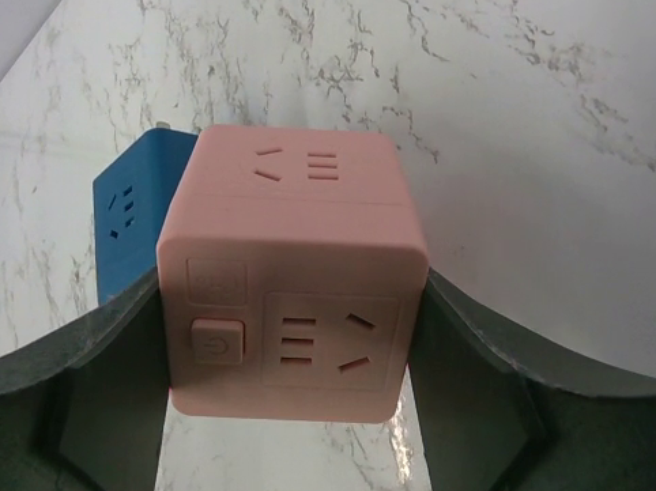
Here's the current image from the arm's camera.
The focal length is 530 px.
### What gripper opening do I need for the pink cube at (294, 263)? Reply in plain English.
The pink cube at (294, 263) is approximately 5.8 centimetres in width.

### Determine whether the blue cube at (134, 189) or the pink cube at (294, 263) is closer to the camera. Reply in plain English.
Of the pink cube at (294, 263) and the blue cube at (134, 189), the one nearer the lens is the pink cube.

